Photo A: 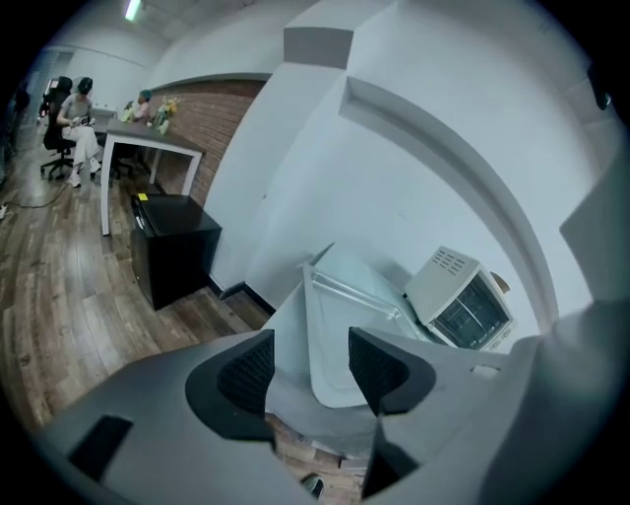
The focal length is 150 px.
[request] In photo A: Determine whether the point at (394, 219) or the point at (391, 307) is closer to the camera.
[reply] The point at (391, 307)
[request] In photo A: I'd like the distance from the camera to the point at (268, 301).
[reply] 1027 mm
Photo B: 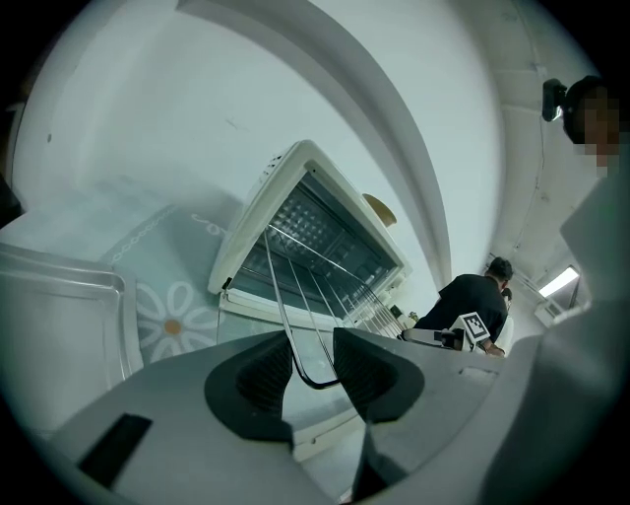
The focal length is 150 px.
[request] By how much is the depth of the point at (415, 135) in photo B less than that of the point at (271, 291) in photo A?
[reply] 564 mm
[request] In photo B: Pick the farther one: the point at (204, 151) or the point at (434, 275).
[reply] The point at (434, 275)
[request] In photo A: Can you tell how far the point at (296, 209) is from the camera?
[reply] 826 mm
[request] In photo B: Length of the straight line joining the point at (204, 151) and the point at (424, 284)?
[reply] 2051 mm
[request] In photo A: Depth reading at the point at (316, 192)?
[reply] 771 mm
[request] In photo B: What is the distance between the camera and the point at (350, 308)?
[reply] 395 mm
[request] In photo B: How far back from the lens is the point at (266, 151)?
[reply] 434 mm
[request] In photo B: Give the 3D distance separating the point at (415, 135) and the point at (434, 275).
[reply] 1603 mm
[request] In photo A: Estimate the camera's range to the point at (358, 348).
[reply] 93 mm
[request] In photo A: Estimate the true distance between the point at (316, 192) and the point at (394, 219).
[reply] 426 mm
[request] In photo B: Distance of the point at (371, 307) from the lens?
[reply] 382 mm
